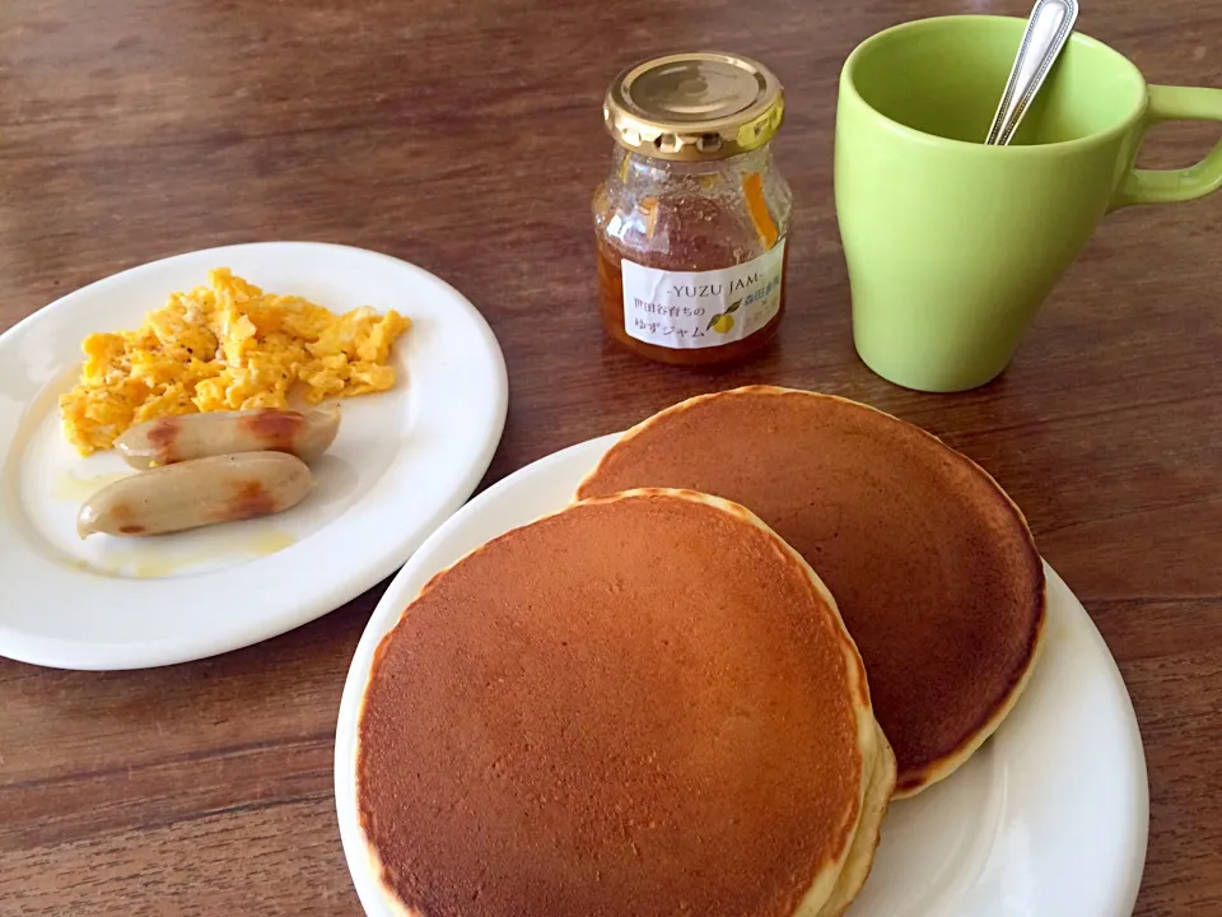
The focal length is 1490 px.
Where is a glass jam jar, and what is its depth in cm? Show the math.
Location: (693, 209)
Endpoints: (690, 364), (695, 54)
Size in the image = √((695 - 690)² + (364 - 54)²) = 310 px
Real size ≈ 9.6 cm
Depth = focal length × real size / size in the image = 1490 × 9.6 / 310 = 46.1 cm
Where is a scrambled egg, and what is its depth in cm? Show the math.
Location: (225, 359)
Endpoints: (60, 398), (409, 324)
Size in the image = √((409 - 60)² + (398 - 324)²) = 357 px
Real size ≈ 11.6 cm
Depth = focal length × real size / size in the image = 1490 × 11.6 / 357 = 48.4 cm
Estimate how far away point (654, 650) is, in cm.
36.3
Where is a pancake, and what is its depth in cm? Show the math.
Location: (872, 550)
Endpoints: (696, 398), (1021, 688)
Size in the image = √((1021 - 696)² + (688 - 398)²) = 436 px
Real size ≈ 11.3 cm
Depth = focal length × real size / size in the image = 1490 × 11.3 / 436 = 38.6 cm
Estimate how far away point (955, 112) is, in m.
0.46
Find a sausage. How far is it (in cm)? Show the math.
Location: (196, 496)
Endpoints: (77, 516), (308, 473)
Size in the image = √((308 - 77)² + (516 - 473)²) = 235 px
Real size ≈ 6.8 cm
Depth = focal length × real size / size in the image = 1490 × 6.8 / 235 = 43.1 cm
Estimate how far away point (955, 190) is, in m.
0.41
